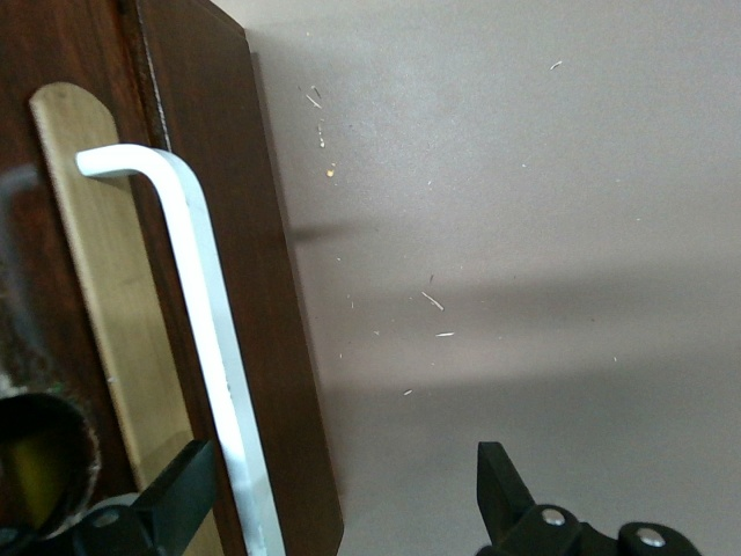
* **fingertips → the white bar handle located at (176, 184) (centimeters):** 10.8
